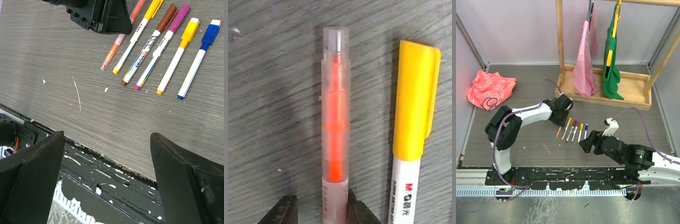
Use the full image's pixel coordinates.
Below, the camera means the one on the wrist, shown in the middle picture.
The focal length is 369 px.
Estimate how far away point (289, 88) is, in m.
0.127
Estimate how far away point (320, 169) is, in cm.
14.3
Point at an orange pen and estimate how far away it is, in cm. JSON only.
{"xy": [335, 114], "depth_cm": 12.6}
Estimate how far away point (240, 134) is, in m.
0.134
